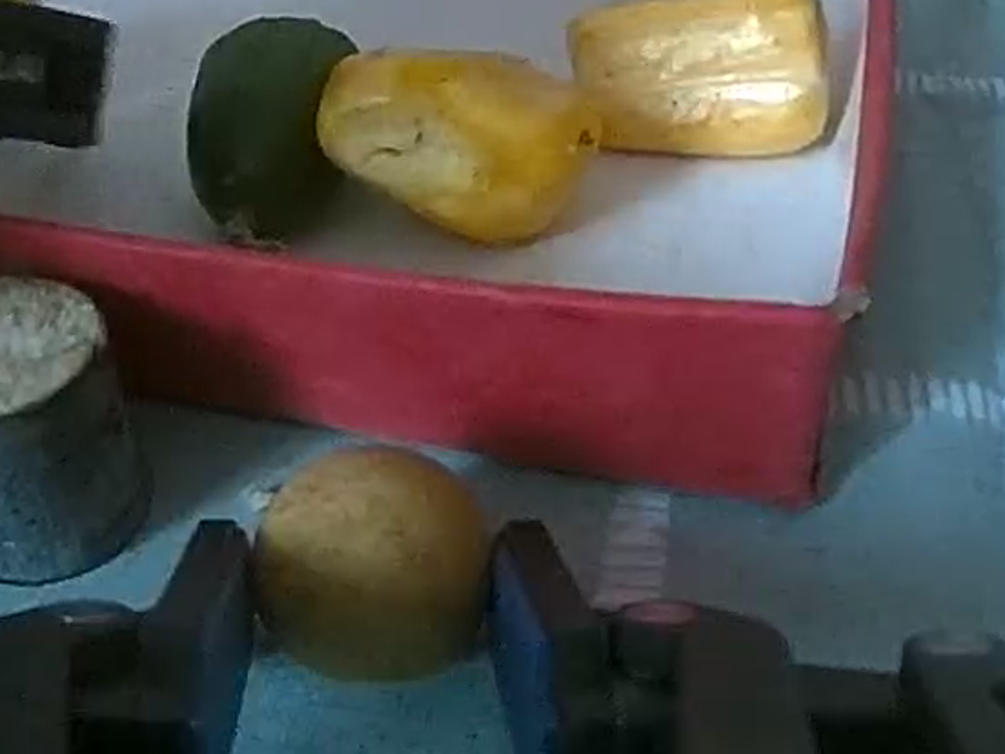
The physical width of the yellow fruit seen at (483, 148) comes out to 0.029 m.
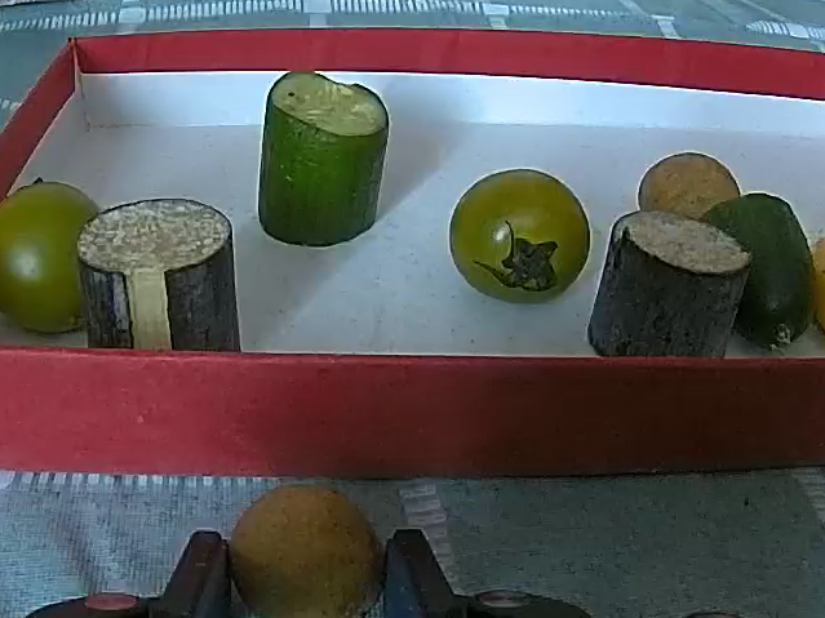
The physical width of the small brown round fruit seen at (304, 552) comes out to 0.024 m.
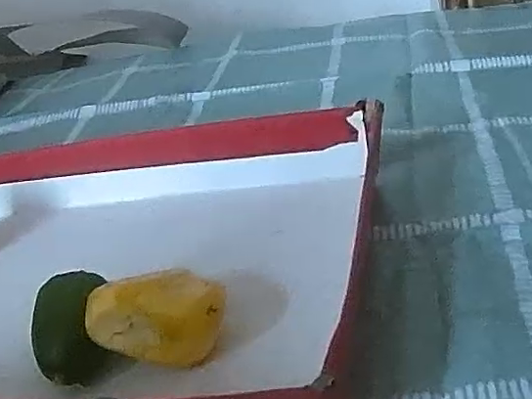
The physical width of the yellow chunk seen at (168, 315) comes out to 0.031 m.
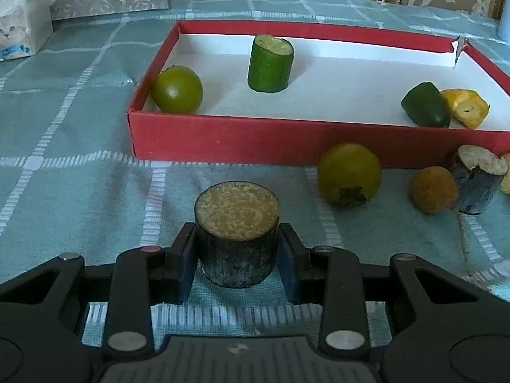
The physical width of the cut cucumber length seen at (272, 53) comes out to 0.033 m.
